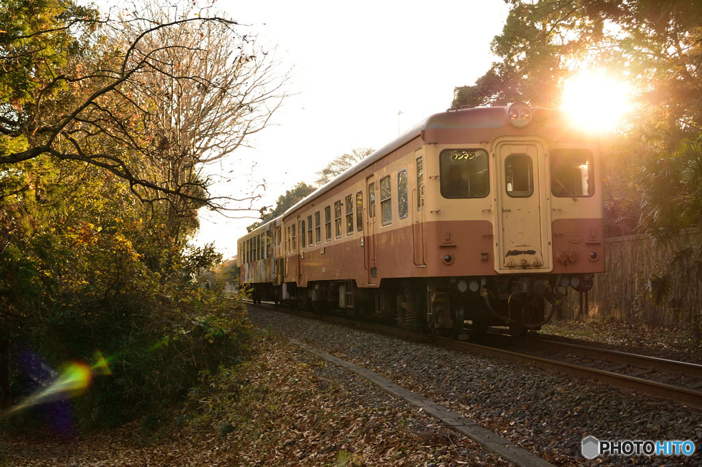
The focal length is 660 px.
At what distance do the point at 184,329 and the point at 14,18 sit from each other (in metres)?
5.45

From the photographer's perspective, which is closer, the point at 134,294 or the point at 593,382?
the point at 593,382

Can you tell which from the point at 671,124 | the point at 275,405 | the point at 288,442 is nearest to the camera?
the point at 288,442

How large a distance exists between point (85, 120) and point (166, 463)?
4.61m

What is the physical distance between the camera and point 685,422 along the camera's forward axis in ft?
15.7

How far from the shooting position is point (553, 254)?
354 inches

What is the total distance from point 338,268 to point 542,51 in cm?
1098

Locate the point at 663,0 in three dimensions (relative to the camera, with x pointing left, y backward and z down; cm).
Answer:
(-439, -920, -328)

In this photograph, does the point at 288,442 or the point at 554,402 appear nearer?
the point at 554,402

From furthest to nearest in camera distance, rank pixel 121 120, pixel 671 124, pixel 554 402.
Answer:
1. pixel 671 124
2. pixel 121 120
3. pixel 554 402

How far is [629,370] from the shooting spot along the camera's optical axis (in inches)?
276

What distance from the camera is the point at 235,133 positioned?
55.6ft

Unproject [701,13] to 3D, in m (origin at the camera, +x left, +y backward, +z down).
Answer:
(-4.64, -8.68, -2.92)

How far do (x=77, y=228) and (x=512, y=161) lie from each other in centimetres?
729

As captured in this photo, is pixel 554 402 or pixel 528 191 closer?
pixel 554 402

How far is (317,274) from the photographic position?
51.9 feet

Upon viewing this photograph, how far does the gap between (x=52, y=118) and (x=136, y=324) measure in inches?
152

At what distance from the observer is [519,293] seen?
8930mm

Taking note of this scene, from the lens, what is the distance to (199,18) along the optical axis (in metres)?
7.10

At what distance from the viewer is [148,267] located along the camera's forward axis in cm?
1327

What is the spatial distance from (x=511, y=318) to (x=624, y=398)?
172 inches

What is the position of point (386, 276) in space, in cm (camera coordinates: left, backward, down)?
(-59, -1071, 70)

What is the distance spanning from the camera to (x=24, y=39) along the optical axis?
9.37m
